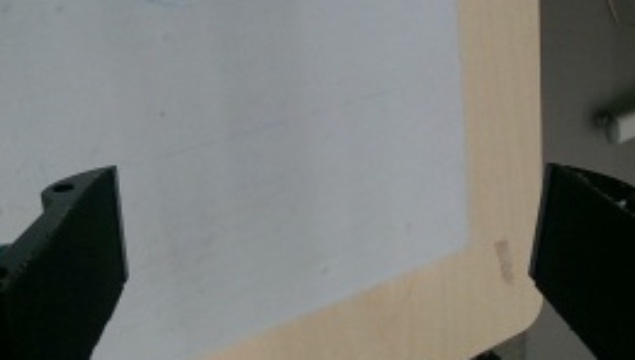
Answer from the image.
Input: How far back from the lens is the spot at pixel (329,266)?
1) 67.6 centimetres 2) 18.1 centimetres 3) 35.0 centimetres 4) 130.6 centimetres
Output: 3)
Input: Distance from the spot at pixel (329,266) to the spot at pixel (256,135)?
1) 2.2 centimetres 2) 1.0 centimetres 3) 4.8 centimetres 4) 10.5 centimetres
Output: 4)
Input: How far away does the spot at pixel (310,237) sit from the point where this was shot?
1) 33.5 centimetres 2) 49.3 centimetres
Output: 1)
Input: Between the spot at pixel (256,135) and the spot at pixel (52,297), what's closest to the camera?
1) the spot at pixel (52,297) 2) the spot at pixel (256,135)
Output: 1)
